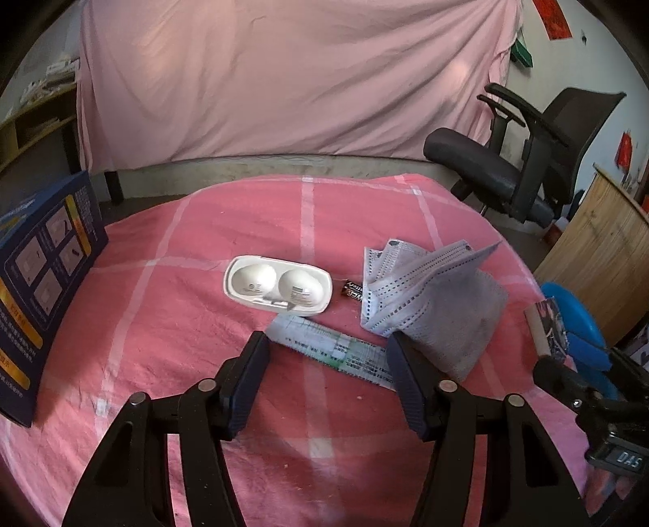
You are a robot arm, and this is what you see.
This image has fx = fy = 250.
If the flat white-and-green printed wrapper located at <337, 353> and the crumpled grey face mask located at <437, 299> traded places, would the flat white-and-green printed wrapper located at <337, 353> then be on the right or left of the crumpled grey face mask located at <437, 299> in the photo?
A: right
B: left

A

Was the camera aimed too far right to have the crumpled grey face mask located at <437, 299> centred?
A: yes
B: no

B

